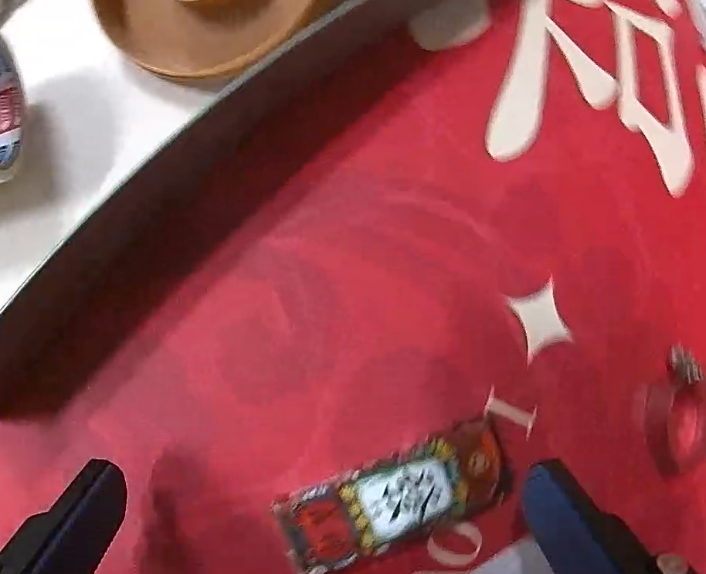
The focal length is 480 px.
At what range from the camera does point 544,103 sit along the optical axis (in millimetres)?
168

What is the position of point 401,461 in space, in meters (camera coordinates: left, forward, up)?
(-0.014, 0.122, -0.047)

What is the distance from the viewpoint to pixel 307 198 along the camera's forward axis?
0.14m

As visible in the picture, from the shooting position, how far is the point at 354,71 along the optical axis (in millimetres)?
154

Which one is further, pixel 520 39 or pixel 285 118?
pixel 520 39

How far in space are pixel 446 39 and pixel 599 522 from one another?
16.7 cm

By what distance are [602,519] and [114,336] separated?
13.2cm

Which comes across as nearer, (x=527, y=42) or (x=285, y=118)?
(x=285, y=118)

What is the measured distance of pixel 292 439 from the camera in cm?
12.9

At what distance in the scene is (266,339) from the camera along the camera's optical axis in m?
0.13

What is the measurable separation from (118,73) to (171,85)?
0.064 feet

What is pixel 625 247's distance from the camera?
0.16m

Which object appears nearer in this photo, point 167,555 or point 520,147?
point 167,555

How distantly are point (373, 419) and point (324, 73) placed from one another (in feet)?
0.36

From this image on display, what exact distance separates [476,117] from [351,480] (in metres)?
0.13

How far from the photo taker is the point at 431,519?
0.12m

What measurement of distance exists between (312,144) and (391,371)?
7.4 centimetres

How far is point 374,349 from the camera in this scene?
137 mm

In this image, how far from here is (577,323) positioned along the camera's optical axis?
0.499 feet

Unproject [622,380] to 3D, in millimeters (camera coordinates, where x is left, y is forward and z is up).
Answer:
(-100, 152, -32)

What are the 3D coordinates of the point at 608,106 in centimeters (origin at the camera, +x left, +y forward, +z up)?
(-11.1, 17.5, 8.0)
